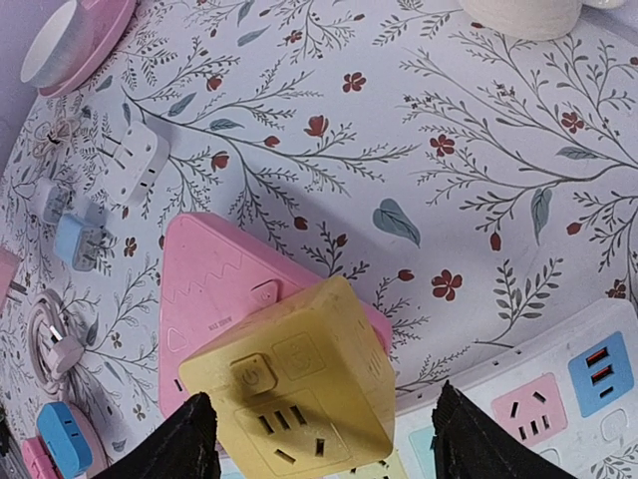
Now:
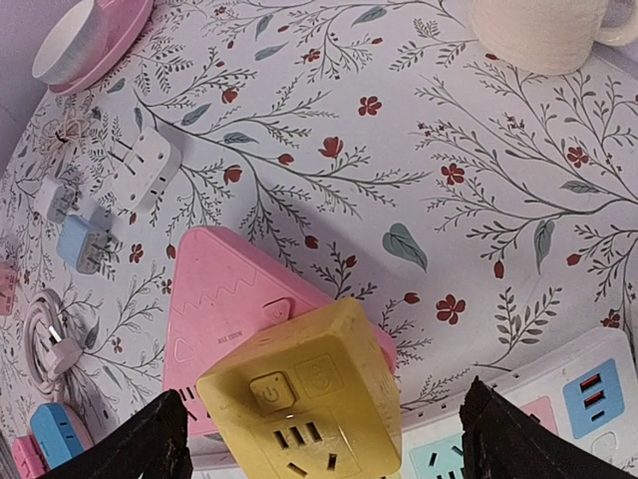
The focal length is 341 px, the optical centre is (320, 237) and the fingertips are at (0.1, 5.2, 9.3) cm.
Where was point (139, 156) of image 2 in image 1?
[127, 150]
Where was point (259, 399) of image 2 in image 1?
[240, 383]
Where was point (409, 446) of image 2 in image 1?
[408, 430]
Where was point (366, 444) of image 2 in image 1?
[353, 428]
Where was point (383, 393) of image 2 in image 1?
[372, 374]
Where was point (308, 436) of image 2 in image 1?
[293, 421]
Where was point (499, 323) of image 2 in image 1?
[499, 298]
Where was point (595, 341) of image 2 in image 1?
[600, 314]
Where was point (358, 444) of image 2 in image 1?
[345, 428]
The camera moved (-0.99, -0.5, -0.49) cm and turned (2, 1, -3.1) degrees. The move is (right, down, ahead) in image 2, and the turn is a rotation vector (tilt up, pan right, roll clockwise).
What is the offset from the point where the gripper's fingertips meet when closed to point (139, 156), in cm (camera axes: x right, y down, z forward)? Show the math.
Same point in image 1: (127, 150)
Lens distortion: too large to triangulate
Depth ≈ 25.0 cm
Right of the camera ≈ -15.1 cm
Down from the camera ≈ -6.8 cm
From the fingertips = (right, down, depth) - fingertips = (-15.1, -6.8, 25.0) - (0.1, 5.2, 9.3) = (-15.2, -12.0, 15.7) cm
Between the fingers? no
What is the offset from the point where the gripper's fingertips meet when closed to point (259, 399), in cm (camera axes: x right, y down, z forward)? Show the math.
Same point in image 1: (240, 383)
Lens distortion: large, but it mostly cancels out here
With the camera's turn undone = (240, 383) rotated by (-2, -1, 3.1) degrees = (224, 393)
Shift in x = 224 - 259 = -35 px
Pixels from centre = 224 - 320 = -96 px
Depth = (focal length × move right - pixels from centre × move ahead) / shift = (341 × (-0.99) - (-96) × (-0.49)) / (-35) = (-337.59 - 47.04) / (-35) = -384.63 / (-35) = 11.0 cm
Right of the camera ≈ -2.2 cm
Down from the camera ≈ 5.7 cm
From the fingertips = (right, down, depth) - fingertips = (-2.2, 5.7, 11.0) - (0.1, 5.2, 9.3) = (-2.3, 0.5, 1.7) cm
Between the fingers? maybe
